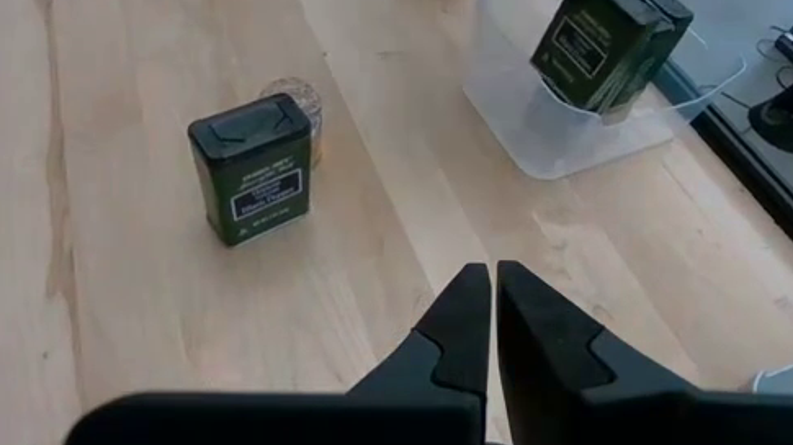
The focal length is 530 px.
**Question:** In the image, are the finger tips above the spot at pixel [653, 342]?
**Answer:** Yes.

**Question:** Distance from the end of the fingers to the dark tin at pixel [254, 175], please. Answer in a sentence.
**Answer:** Distance from the claw tips to the dark tin is estimated at 8.1 inches.

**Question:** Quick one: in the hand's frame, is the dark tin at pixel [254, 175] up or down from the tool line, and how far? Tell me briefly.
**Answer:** Move the gripper 1.4 inches down.

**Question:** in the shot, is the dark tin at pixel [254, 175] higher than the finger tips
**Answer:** Yes.

